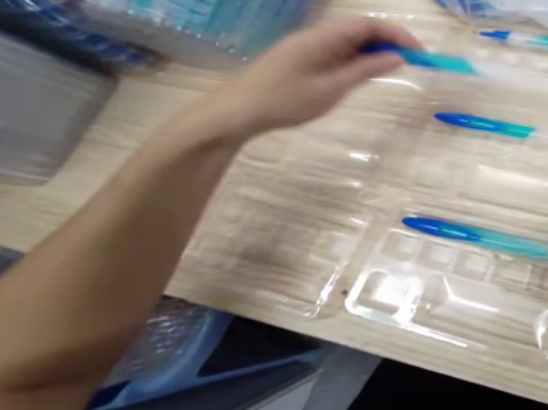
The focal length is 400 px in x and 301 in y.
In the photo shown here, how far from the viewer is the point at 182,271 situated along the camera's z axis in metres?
0.401

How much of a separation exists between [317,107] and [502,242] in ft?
0.570

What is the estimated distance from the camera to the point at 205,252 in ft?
1.303

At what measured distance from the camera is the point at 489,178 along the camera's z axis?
11.31 inches

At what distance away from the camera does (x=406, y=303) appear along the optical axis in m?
0.283

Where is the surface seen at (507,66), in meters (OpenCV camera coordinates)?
(0.176, -0.153, 0.290)

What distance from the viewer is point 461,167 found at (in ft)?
0.990

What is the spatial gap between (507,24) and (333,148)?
222mm

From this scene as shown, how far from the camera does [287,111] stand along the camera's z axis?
0.769 feet

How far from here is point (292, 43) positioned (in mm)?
221

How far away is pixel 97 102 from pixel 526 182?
0.441m

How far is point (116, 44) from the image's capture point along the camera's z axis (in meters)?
0.465

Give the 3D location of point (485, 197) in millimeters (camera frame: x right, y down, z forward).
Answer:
(145, 0, 286)

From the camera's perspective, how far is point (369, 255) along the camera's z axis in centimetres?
31.4

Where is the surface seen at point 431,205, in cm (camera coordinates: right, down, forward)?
(10.8, 0.6, 30.5)
